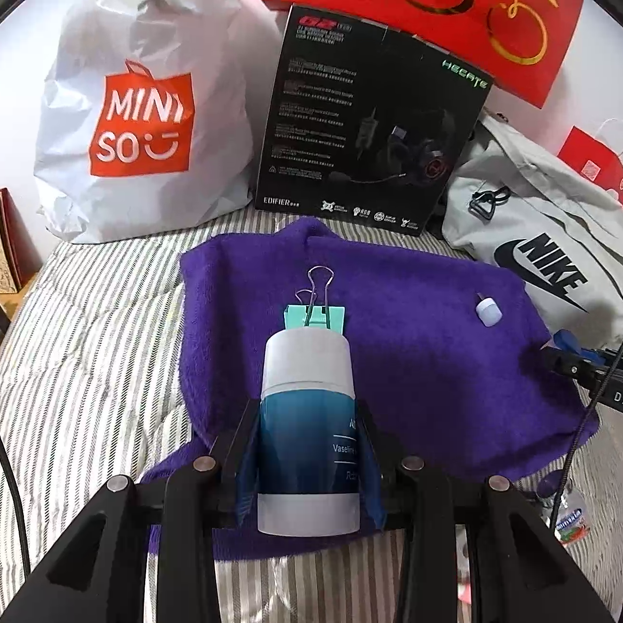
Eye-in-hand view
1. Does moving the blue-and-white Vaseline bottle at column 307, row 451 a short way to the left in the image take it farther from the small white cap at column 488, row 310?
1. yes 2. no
1.
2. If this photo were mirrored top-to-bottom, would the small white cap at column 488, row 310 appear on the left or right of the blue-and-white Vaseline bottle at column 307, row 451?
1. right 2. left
1.
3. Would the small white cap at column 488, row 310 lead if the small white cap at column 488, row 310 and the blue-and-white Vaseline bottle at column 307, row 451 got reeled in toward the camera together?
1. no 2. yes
1.
